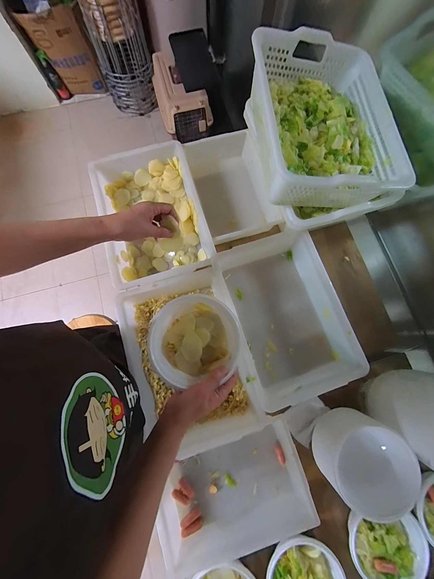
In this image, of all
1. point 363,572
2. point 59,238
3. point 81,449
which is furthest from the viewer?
point 363,572

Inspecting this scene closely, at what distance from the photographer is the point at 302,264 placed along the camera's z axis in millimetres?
634

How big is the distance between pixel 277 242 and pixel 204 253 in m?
0.215

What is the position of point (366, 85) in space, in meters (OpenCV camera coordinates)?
(0.401, -0.549, 0.595)

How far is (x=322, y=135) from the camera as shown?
1.804ft

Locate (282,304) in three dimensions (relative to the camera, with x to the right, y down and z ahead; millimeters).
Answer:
(193, 45, 650)

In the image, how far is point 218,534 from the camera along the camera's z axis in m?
0.511

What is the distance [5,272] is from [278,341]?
598mm

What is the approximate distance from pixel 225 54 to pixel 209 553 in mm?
2165

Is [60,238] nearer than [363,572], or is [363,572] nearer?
[60,238]

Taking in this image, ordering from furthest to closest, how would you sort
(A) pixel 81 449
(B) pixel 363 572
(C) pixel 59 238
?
1. (B) pixel 363 572
2. (C) pixel 59 238
3. (A) pixel 81 449

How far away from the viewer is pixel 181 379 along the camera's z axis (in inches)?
15.38

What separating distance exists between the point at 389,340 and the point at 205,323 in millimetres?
563

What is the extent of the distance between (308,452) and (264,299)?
0.411 m

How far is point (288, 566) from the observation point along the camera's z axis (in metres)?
0.491

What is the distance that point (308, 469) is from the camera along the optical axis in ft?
1.836

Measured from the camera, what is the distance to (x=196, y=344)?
39.9cm

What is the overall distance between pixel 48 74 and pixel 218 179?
7.415 ft

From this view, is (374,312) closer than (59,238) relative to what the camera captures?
No

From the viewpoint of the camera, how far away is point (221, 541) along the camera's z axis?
0.500 m

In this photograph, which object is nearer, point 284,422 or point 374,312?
point 284,422

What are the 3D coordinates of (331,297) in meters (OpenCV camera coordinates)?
(0.313, 0.021, 0.603)

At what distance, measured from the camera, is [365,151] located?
553mm
